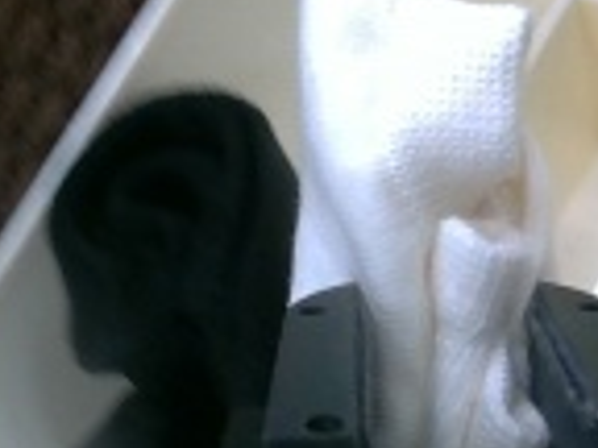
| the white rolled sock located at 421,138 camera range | 8 centimeters |
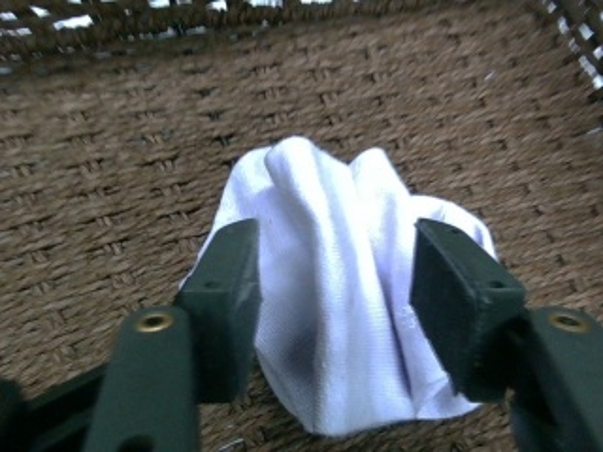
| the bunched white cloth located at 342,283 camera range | 11 centimeters |
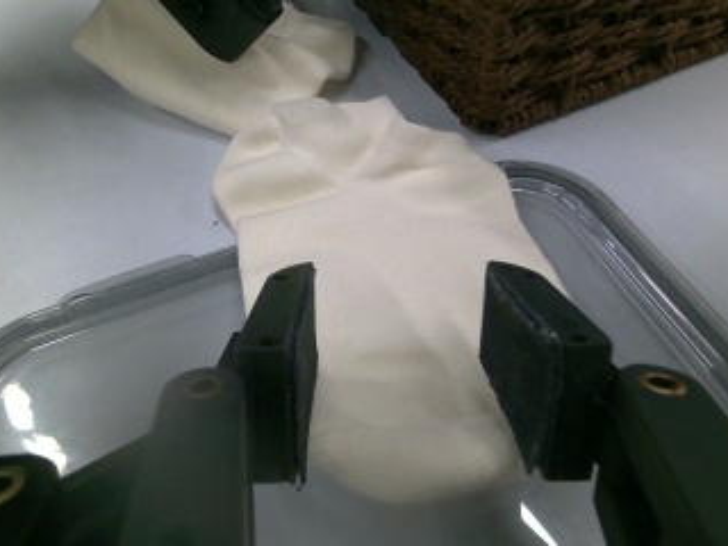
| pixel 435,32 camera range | 18 centimeters |
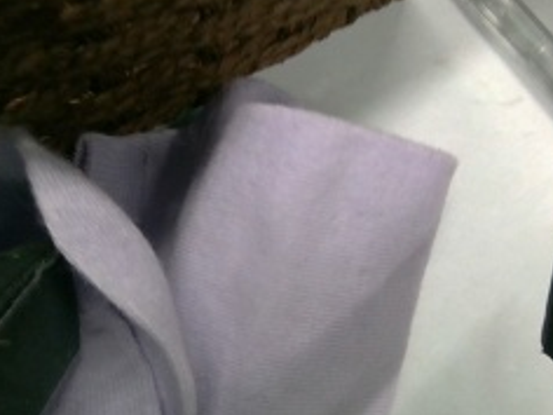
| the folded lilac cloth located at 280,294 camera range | 10 centimeters |
